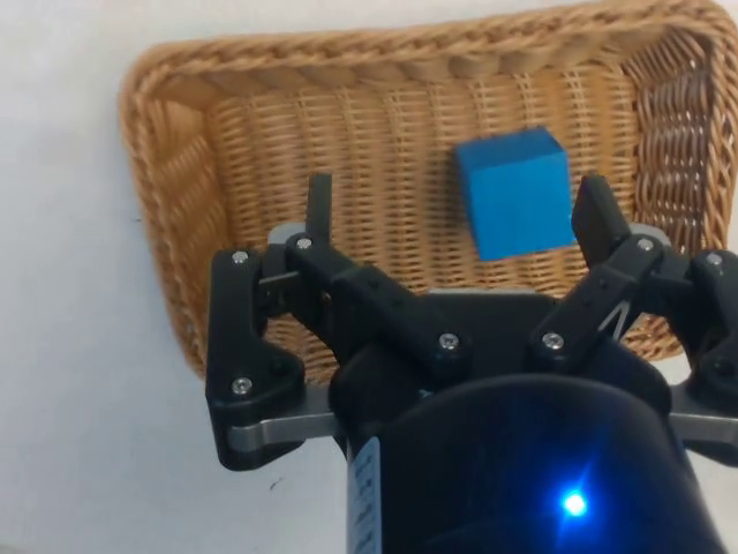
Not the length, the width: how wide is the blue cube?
52 mm.
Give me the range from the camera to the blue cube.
352 mm.
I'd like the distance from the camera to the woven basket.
357 mm.
